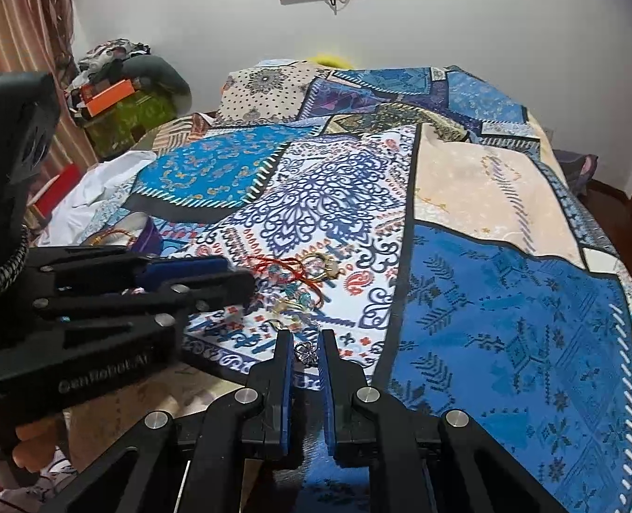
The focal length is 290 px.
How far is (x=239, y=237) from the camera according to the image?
0.195 m

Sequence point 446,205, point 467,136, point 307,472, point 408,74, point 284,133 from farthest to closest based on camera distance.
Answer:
1. point 408,74
2. point 284,133
3. point 467,136
4. point 446,205
5. point 307,472

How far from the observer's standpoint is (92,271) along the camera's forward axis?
0.115 m

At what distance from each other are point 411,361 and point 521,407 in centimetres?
5.8

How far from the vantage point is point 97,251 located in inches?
5.19

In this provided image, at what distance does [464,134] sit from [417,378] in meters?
0.412

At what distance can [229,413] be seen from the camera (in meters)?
0.066

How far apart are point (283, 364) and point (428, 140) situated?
27.8 centimetres

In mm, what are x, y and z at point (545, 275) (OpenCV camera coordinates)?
(156, 11, 150)

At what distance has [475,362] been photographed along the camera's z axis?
0.339 feet

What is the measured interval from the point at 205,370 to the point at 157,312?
3.6 cm

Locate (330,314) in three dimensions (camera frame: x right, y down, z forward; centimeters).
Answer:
(0.8, 2.9, 14.5)

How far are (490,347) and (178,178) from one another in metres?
0.381

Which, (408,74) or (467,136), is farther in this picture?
(408,74)

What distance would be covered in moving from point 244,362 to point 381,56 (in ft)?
4.950

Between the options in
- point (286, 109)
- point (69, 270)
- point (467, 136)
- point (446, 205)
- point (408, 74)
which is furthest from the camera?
point (408, 74)

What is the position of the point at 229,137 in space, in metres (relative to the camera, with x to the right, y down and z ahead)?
(-0.135, -0.190, 0.417)

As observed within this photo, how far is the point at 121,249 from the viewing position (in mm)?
143

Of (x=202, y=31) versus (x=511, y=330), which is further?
(x=202, y=31)

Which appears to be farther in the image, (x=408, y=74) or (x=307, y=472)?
(x=408, y=74)

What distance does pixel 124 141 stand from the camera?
1.281 m

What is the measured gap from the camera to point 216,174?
33.4 centimetres

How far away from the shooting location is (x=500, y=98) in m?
0.521
